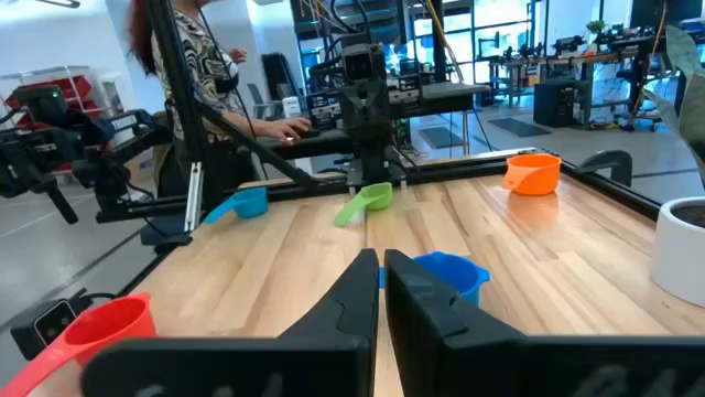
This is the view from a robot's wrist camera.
In a left-right flipped copy of this picture, which side would the red cup @ <118, 320> be on relative to the blue cup @ <454, 268>, left or right?
Answer:
right
A list of the two items meant to run from left to right was accidentally written right to left. Which item heads that mistaken list, the blue cup @ <454, 268> or the red cup @ <118, 320>?
Answer:
the blue cup
